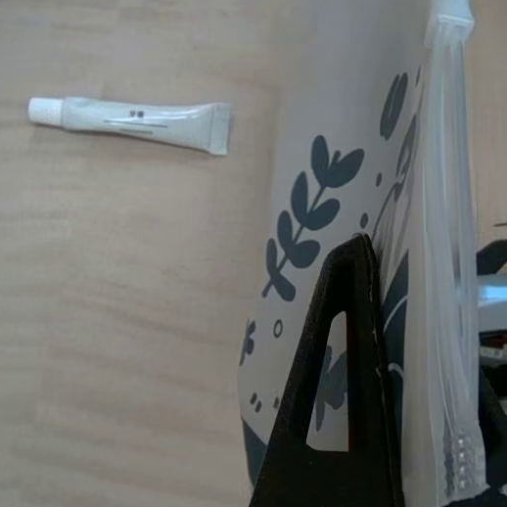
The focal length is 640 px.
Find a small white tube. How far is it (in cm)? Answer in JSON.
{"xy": [131, 118], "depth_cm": 24.3}
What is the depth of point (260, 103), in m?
0.263
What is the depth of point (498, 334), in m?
0.832
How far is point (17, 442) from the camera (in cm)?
20.7
